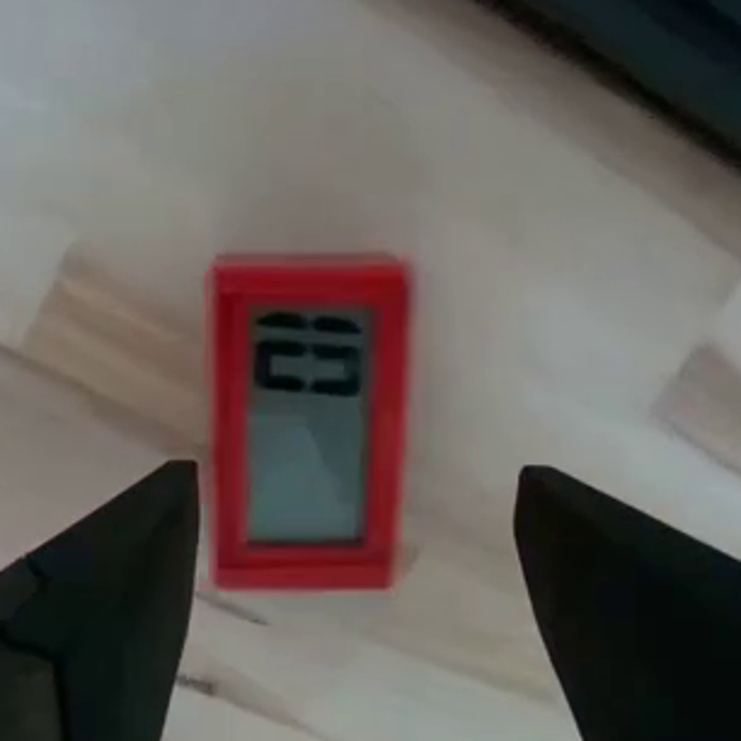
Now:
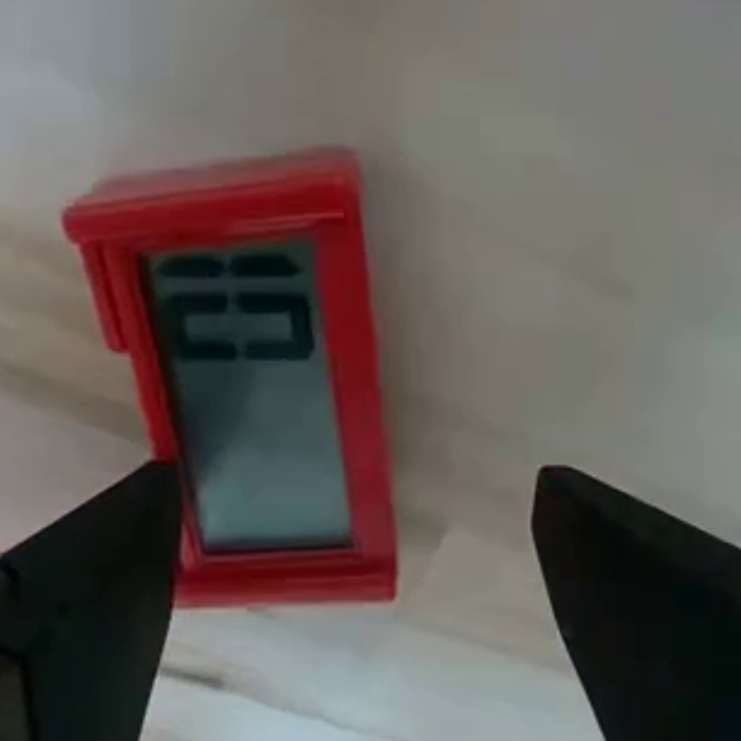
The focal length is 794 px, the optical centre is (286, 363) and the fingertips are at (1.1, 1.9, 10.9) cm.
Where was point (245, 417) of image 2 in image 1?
[299, 437]
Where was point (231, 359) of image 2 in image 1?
[298, 391]
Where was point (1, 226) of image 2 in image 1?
[121, 286]
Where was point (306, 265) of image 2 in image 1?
[365, 327]
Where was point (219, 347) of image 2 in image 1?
[292, 381]
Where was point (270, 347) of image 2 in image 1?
[329, 385]
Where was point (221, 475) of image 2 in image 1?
[272, 483]
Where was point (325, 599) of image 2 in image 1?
[334, 587]
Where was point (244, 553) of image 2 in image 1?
[277, 546]
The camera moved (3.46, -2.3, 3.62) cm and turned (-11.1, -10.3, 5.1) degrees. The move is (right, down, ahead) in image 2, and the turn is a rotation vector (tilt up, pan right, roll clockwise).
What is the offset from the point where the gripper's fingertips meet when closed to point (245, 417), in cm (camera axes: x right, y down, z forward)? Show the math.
Match in image 1: (299, 437)
Lens distortion: small
Corrected for the turn = (299, 437) rotated by (11.1, 10.3, -5.1) degrees = (444, 274)
Shift in x = 444 − 245 = 199 px
Pixels from centre = 444 − 286 = 158 px
Depth = (focal length × move right − pixels from centre × move ahead) / shift = (794 × 3.46 − 158 × 3.62) / 199 = (2747.24 − 571.96) / 199 = 2175.28 / 199 = 10.9 cm
Right of the camera = (x − centre x) × depth / focal length = (245 − 286) × 10.9 / 794 = -0.6 cm
Down from the camera = (y − centre y) × depth / focal length = (417 − 363) × 10.9 / 794 = 0.7 cm
Offset = (right, down, depth) − fingertips = (-0.6, 0.7, 10.9) − (1.1, 1.9, 10.9) = (-1.7, -1.2, 0.0) cm
Between the fingers? yes
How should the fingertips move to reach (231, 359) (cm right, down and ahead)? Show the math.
Match in image 1: (298, 391)
Lens distortion: small
Corrected for the turn = (298, 391) rotated by (11.1, 10.3, -5.1) degrees = (440, 227)
Shift in x = 440 − 231 = 209 px
Pixels from centre = 440 − 286 = 154 px
Depth = (focal length × move right − pixels from centre × move ahead) / shift = (794 × 3.46 − 154 × 3.62) / 209 = (2747.24 − 557.48) / 209 = 2189.76 / 209 = 10.5 cm
Right of the camera = (x − centre x) × depth / focal length = (231 − 286) × 10.5 / 794 = -0.7 cm
Down from the camera = (y − centre y) × depth / focal length = (359 − 363) × 10.5 / 794 = -0.1 cm
Offset = (right, down, depth) − fingertips = (-0.7, -0.1, 10.5) − (1.1, 1.9, 10.9) = (-1.8, -2.0, -0.4) cm
Between the fingers? no
